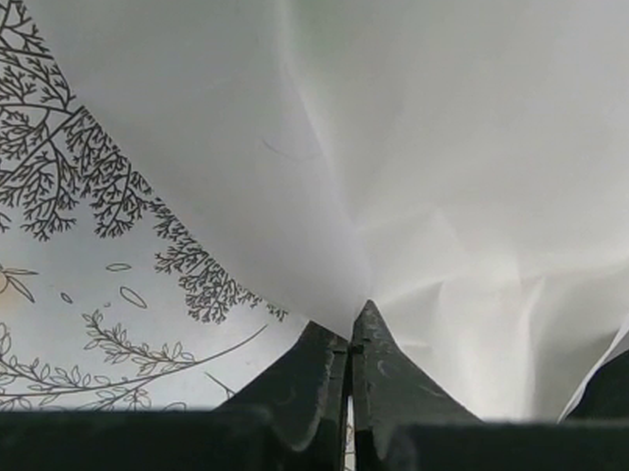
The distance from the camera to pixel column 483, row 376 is 224 mm.
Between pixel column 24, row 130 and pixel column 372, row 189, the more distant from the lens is pixel column 372, row 189.
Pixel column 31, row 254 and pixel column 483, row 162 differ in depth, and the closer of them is pixel column 31, row 254.
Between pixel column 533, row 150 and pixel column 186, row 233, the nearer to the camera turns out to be pixel column 186, row 233.
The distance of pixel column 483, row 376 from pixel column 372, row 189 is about 88 mm.
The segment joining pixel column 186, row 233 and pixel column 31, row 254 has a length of 37 mm.
